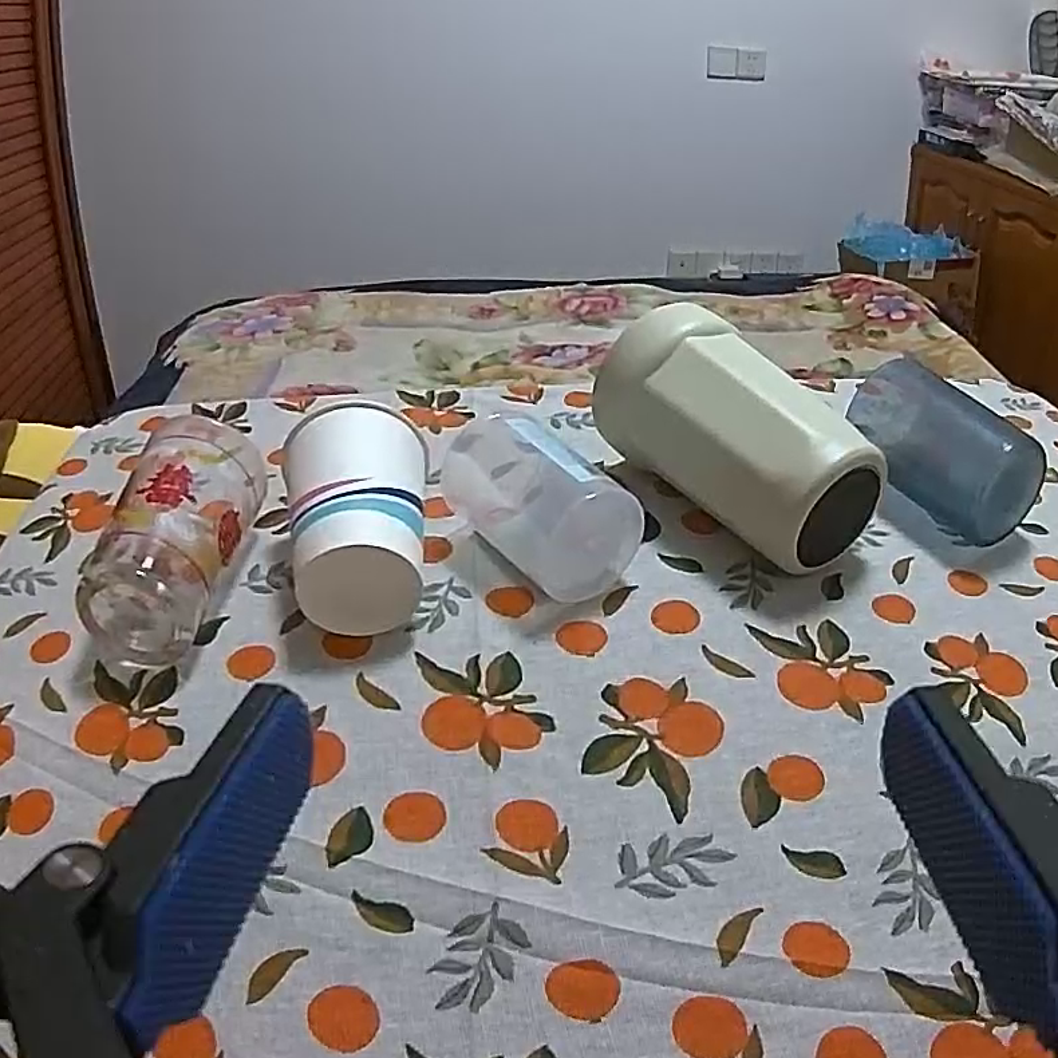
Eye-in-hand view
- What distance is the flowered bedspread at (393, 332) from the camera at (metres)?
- The flowered bedspread at (393, 332) sits about 1.341 metres away.
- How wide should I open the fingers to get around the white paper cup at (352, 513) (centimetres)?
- The white paper cup at (352, 513): about 5.7 centimetres.
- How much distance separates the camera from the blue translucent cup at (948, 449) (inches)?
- The blue translucent cup at (948, 449) sits about 15.4 inches away.
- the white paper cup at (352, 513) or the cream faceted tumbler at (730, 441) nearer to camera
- Going with the white paper cup.
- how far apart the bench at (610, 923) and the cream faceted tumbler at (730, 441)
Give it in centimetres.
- Roughly 21.3 centimetres in a straight line.
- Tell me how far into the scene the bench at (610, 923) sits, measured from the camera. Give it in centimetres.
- It's 22.1 centimetres away.
